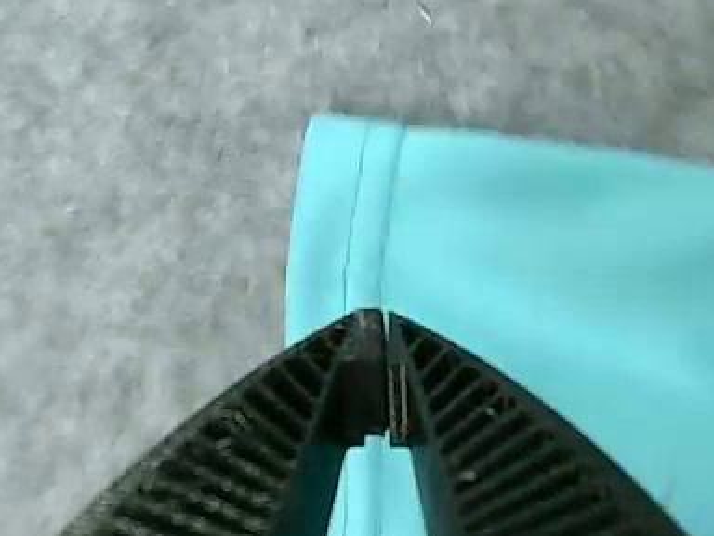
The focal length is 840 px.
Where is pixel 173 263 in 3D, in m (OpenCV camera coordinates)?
(-0.038, -0.001, 0.179)

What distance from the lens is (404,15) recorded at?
161 millimetres

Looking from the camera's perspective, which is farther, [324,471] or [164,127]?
[164,127]

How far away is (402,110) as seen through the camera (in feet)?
0.542

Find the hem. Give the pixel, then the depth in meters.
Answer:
(346,224), 0.167 meters

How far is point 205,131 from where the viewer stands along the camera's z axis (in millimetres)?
172

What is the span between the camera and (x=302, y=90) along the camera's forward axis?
167mm

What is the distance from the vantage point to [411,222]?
0.540 feet

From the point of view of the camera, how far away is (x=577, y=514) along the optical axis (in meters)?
0.087

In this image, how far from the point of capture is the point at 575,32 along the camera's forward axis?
0.158 m

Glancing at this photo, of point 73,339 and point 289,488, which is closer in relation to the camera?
point 289,488

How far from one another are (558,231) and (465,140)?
0.083 ft

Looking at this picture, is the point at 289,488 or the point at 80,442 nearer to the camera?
the point at 289,488

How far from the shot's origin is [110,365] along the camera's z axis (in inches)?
7.34

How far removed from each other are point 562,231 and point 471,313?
0.079 feet

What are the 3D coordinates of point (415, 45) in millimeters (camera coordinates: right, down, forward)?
(11, -43, 162)

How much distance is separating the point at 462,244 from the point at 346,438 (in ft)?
0.189

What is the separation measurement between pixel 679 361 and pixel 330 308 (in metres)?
0.069
